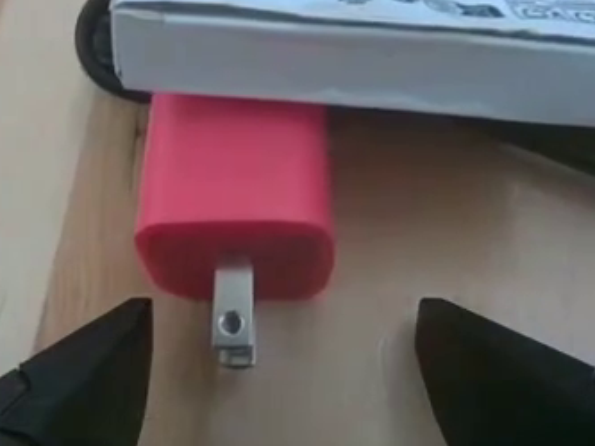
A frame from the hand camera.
Let me know the depth of the red plug charger near (234, 200). I need it in inches.
Answer:
3.5
Need to know the nearer one: the surface at (519, 259) or the surface at (513, 25).
Answer:
surface at (513, 25)
What is the distance between the red plug charger near (234, 200) and the surface at (513, 25), measured point to point? I need it in inches.
Answer:
2.0
What's the range from the camera to the surface at (50, 305)? I need it in inches.
Answer:
4.5
